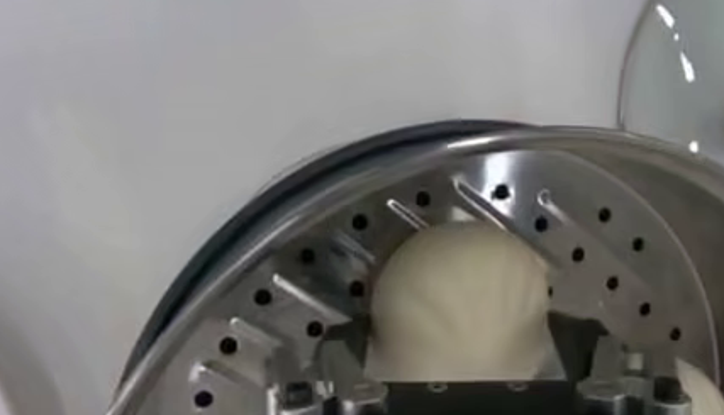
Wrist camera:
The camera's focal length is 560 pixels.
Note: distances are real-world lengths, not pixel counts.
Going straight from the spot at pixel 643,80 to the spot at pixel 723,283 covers 8 in.
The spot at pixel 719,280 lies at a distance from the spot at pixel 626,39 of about 9 in.
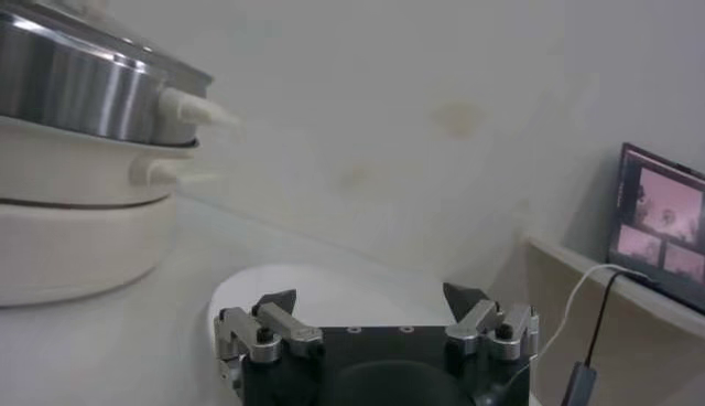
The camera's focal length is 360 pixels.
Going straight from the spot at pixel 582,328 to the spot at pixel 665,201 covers 15 in.
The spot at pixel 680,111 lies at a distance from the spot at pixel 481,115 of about 18 in.
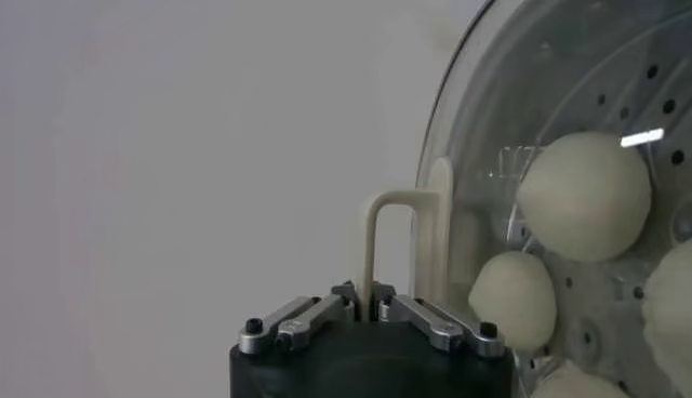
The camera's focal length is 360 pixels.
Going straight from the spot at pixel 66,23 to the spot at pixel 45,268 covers 14 in.
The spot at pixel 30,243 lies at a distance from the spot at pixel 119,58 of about 11 in.
